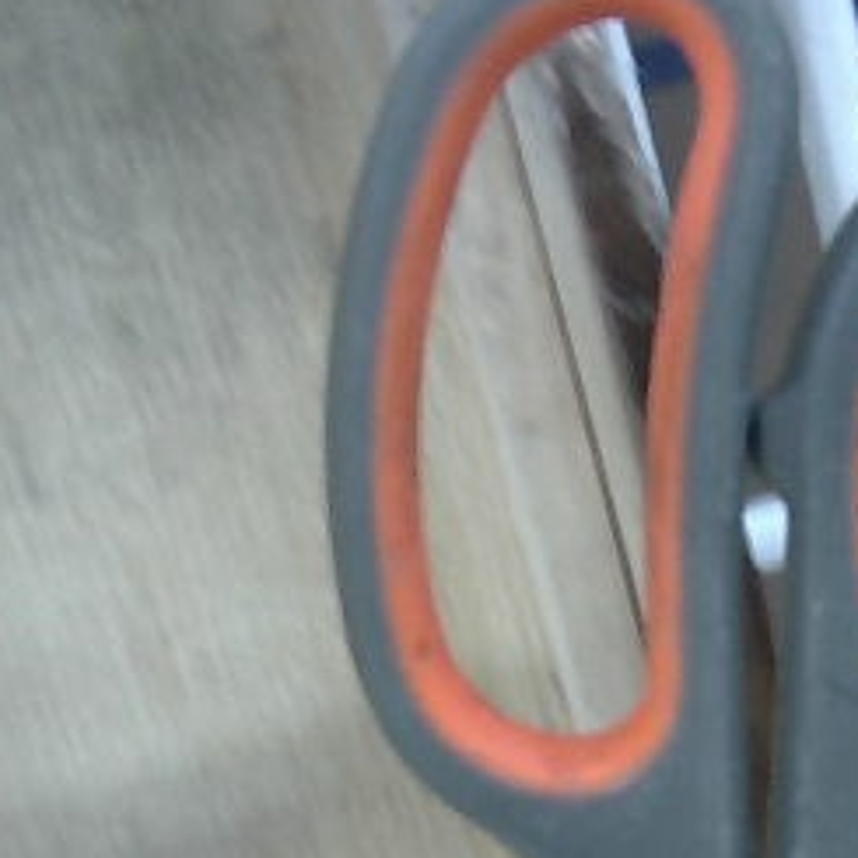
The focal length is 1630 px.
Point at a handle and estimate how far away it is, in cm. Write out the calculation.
Position in the image: (632, 814)
Endpoints: (333, 526), (735, 545)
Span in the image = sqrt((735 - 333)**2 + (545 - 526)**2) = 402 px
Real span ~ 3.4 cm
Distance = focal length * real span / span in the image = 1630 * 3.4 / 402 = 13.8 cm
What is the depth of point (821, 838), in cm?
14.2
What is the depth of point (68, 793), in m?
0.237
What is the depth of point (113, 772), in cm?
23.7
